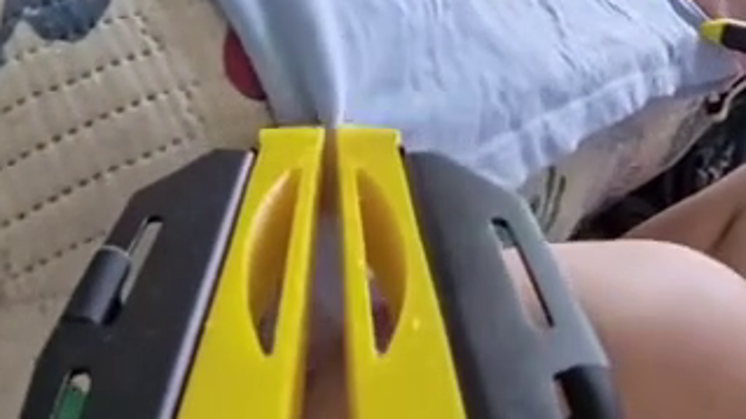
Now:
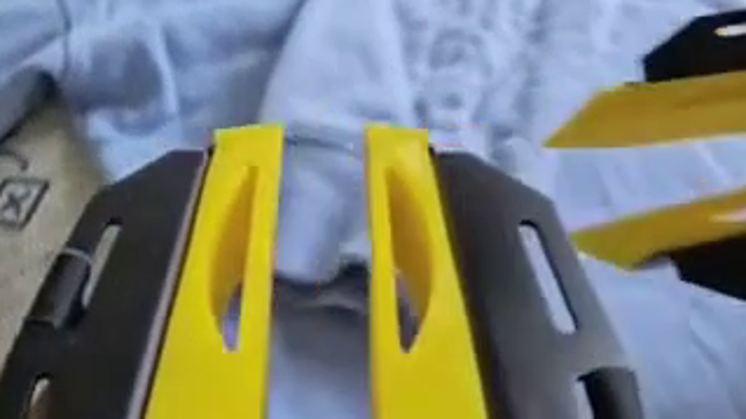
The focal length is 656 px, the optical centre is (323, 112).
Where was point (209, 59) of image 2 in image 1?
out of view
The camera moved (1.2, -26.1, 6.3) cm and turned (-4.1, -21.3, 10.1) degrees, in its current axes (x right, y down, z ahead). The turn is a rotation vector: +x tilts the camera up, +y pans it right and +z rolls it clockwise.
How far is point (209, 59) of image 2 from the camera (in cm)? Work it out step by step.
In image 1: out of view, so can't triangulate
Estimated depth ≈ 39.1 cm
